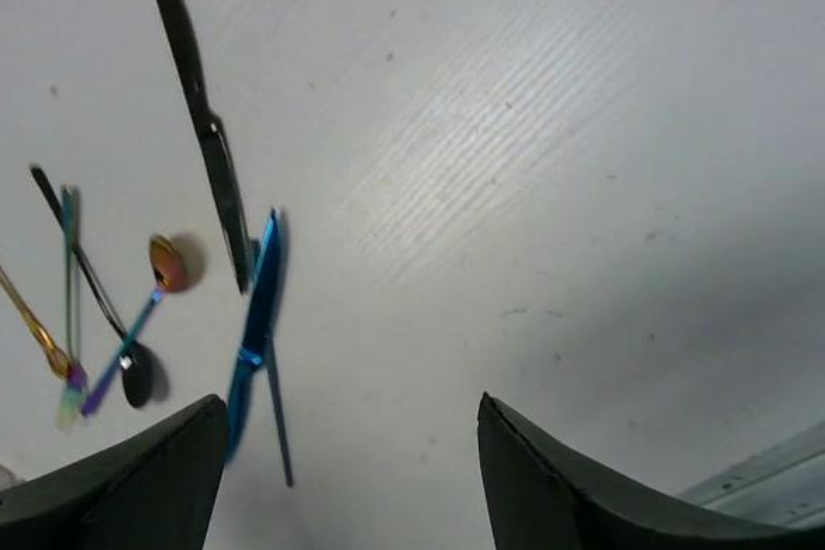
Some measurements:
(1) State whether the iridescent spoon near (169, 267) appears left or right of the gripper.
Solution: left
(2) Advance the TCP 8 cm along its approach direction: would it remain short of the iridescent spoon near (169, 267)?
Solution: yes
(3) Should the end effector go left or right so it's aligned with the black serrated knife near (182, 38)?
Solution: left
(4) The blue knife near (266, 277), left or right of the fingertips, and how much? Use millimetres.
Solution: left 69
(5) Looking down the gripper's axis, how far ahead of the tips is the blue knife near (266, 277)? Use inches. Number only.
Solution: 7.6
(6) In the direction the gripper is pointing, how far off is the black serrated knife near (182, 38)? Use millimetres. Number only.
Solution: 295
